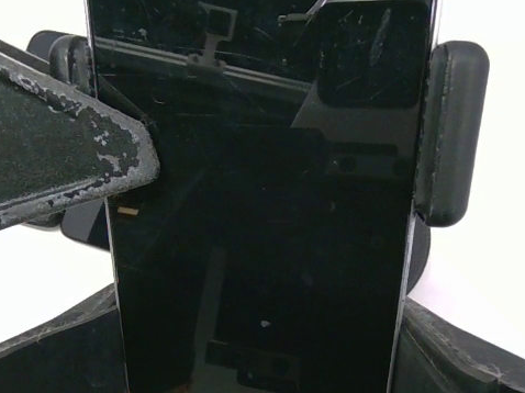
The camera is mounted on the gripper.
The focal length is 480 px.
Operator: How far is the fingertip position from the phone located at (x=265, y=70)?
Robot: The fingertips are 3 in from the phone located at (x=265, y=70).
